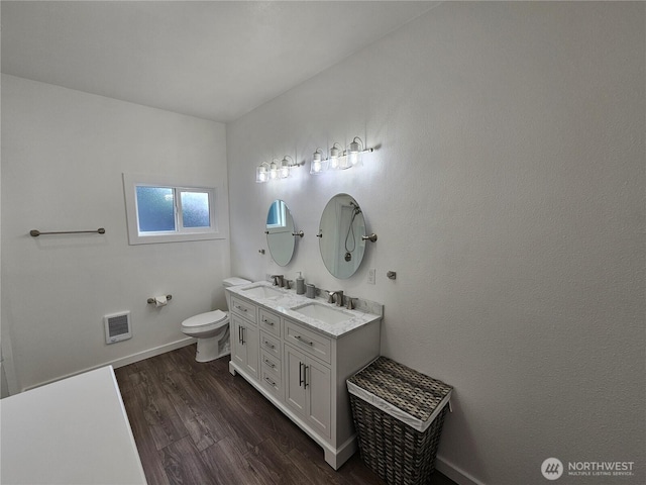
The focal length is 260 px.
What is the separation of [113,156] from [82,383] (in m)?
2.30

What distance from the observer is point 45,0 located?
1384 mm

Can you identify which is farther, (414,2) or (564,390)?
(414,2)

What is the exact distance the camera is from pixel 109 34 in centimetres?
166

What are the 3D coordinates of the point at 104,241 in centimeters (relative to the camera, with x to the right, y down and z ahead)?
(-215, 0, 254)

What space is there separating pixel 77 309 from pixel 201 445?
5.88ft

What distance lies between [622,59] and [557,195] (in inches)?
20.8

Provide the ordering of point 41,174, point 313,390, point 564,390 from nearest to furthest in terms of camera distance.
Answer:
point 564,390 < point 313,390 < point 41,174

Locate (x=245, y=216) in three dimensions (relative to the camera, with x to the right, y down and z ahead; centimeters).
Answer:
(-94, -31, 314)

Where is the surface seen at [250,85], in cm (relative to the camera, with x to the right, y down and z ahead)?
(-65, -142, 233)

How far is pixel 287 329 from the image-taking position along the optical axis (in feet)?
6.16

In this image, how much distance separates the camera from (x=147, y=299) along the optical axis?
2.82 meters

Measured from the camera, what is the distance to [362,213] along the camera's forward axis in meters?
1.89

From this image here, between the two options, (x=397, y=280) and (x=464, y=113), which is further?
(x=397, y=280)

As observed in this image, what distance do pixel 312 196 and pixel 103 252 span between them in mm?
2140

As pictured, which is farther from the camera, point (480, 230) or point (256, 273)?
point (256, 273)

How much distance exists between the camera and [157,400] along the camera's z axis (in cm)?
220

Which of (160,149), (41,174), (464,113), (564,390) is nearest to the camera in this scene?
(564,390)

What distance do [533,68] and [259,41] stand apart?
1.59 m

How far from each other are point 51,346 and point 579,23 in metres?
4.15

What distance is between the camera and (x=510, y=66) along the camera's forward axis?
4.06ft

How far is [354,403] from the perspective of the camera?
62.1 inches

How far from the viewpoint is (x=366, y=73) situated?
5.91 feet
